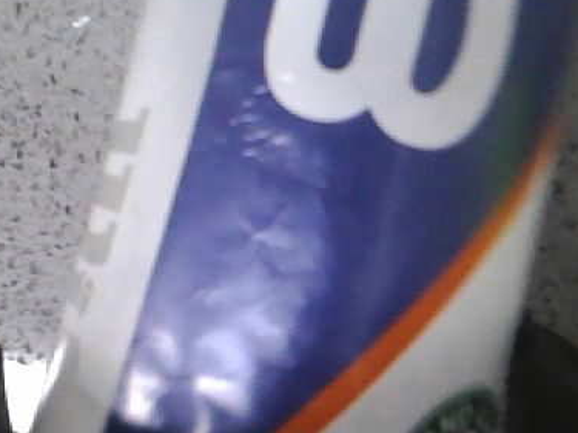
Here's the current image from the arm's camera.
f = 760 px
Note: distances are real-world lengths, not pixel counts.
| line length point [436, 295] to point [142, 307] | 4cm |
| farther target (point [215, 6], point [5, 225]) | Point [5, 225] |
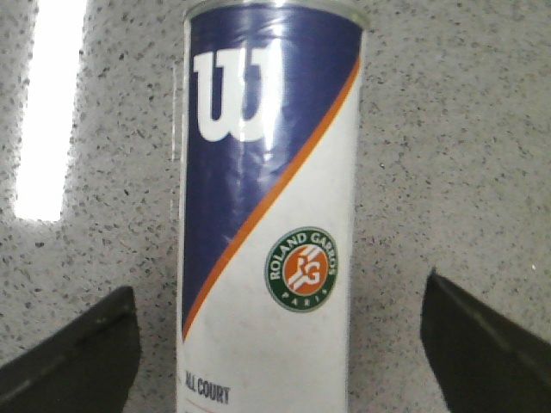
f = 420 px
| line length point [176, 71] to point [380, 253] | 15cm |
| farther target (point [523, 146], point [120, 138]) | Point [523, 146] |
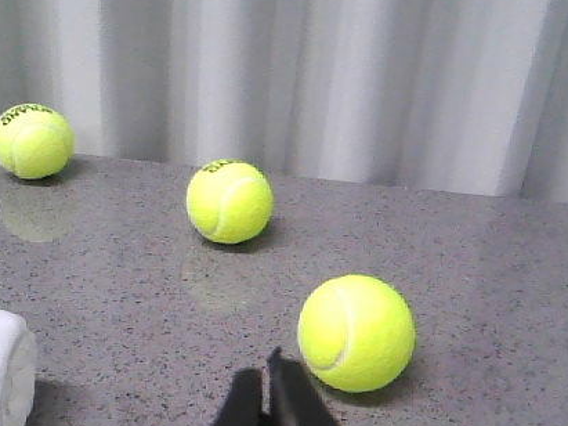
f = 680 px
| line length point [455, 251] to point [75, 340] | 32cm |
| farther target (point [455, 251], point [223, 338]) | Point [455, 251] |
